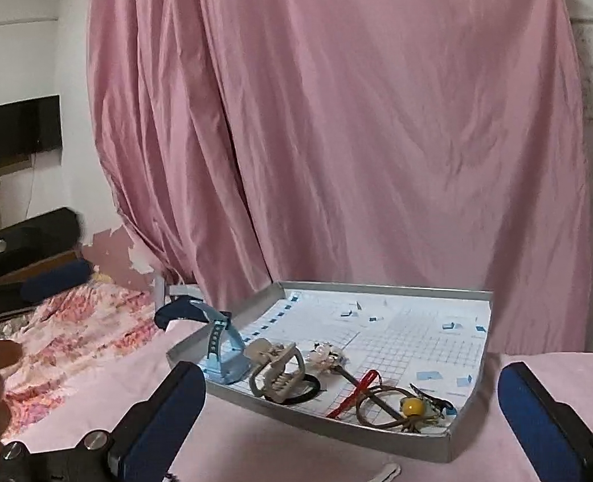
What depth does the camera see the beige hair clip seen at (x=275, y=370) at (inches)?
12.6 in
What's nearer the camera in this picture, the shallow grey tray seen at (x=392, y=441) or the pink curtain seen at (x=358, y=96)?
the shallow grey tray
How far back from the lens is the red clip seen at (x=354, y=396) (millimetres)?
294 mm
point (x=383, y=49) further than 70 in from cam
no
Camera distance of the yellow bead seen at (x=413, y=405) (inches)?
9.8 in
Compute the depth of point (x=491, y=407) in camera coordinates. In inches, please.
9.6 in
